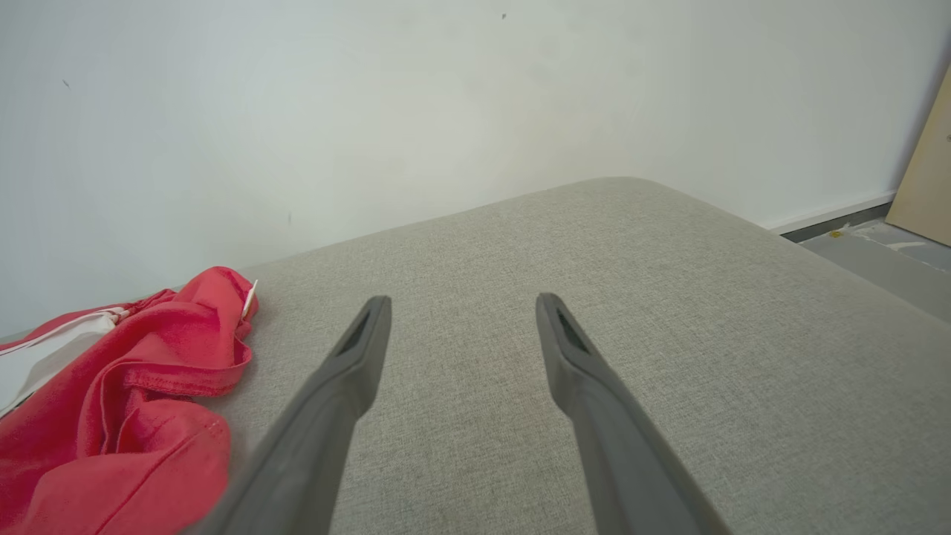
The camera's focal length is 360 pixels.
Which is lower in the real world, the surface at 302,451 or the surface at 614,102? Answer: the surface at 614,102
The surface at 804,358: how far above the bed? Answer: 0.0 cm
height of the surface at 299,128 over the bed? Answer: 9.6 cm
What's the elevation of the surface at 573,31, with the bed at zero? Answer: 15.3 cm
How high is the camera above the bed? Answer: 16.7 cm
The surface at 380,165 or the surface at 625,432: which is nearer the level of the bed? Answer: the surface at 380,165
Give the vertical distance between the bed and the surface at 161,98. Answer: 16.5 cm
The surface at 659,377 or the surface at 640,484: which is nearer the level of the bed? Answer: the surface at 659,377
